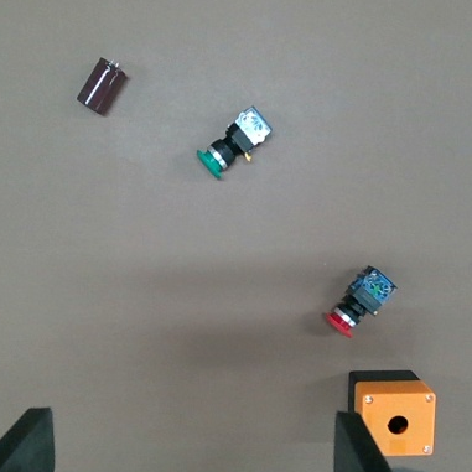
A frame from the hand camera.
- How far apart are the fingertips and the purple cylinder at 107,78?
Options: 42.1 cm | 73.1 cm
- 42.1 cm
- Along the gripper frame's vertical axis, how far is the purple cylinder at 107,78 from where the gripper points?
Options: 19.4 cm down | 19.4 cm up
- 19.4 cm up
